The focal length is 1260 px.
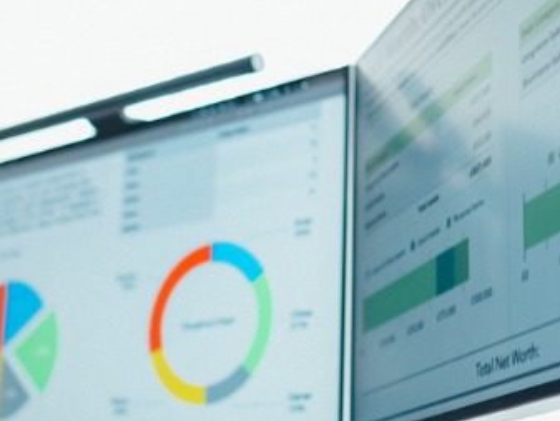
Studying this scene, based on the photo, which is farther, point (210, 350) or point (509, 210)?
point (210, 350)

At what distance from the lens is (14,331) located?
4.87 feet

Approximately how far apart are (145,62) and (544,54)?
4.05 ft

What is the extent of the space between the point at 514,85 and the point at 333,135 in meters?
0.38

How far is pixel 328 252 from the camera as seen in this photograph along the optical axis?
1235 millimetres

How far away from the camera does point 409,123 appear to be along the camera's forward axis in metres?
1.10

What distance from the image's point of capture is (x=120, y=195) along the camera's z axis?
4.70 ft

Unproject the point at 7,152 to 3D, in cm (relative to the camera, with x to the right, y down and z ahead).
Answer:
(-51, -11, 233)

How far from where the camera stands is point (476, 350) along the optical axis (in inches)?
35.8

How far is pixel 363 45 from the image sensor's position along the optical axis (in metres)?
1.68

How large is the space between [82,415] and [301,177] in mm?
369

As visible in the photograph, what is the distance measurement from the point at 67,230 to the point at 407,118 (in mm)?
523

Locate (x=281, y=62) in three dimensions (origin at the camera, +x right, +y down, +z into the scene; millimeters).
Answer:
(2, -211, 1810)

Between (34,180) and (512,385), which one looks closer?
(512,385)

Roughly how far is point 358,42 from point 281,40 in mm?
176

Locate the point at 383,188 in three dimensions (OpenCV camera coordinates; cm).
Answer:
(9, -2, 115)

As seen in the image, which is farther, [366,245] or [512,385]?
[366,245]

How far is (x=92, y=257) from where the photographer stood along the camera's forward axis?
143 cm

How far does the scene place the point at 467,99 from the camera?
97 centimetres

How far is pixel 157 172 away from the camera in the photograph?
1.41m

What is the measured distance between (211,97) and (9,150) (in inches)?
36.1

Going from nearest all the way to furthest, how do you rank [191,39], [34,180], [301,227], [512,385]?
[512,385] → [301,227] → [34,180] → [191,39]

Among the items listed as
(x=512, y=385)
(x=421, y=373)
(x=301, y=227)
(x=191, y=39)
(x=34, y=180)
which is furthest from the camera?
(x=191, y=39)
